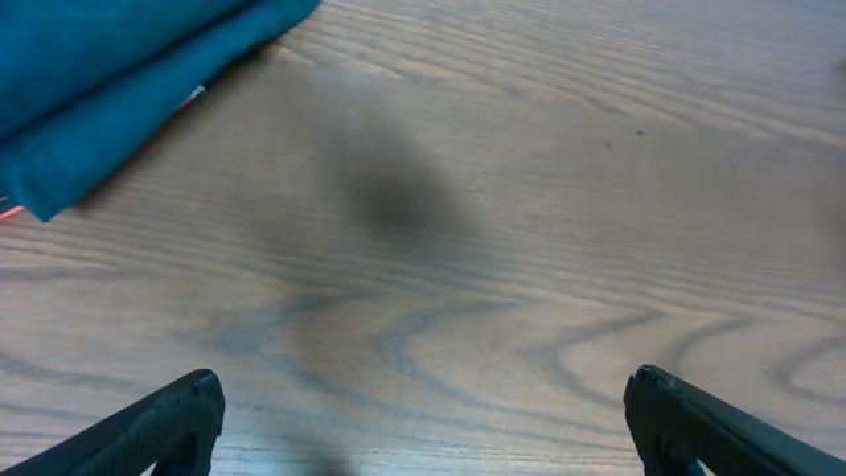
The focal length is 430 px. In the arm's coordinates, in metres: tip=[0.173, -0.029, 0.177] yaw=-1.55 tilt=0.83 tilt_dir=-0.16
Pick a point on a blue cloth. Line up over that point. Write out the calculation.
Blue cloth: pixel (74, 127)
Spot straight below the gripper: (365, 395)
Gap right in the picture ≈ -0.168 m
Gap up in the picture ≈ 0.132 m
Picture right, in the arm's axes = (cos(yaw), sin(yaw)) = (cos(-1.55), sin(-1.55)) = (0.021, -1.000)
Picture up, in the arm's axes = (-sin(yaw), cos(yaw)) = (1.000, 0.021)
Move = gap right * picture right + gap up * picture up = -0.168 * (0.021, -1.000) + 0.132 * (1.000, 0.021) = (0.128, 0.171) m
New position = tip + move = (0.173, -0.029) + (0.128, 0.171) = (0.301, 0.142) m
Length of the move = sqrt(0.128^2 + 0.171^2) = 0.214 m
Already lined up (within 0.02 m)? 0.214 >= 0.02, so no
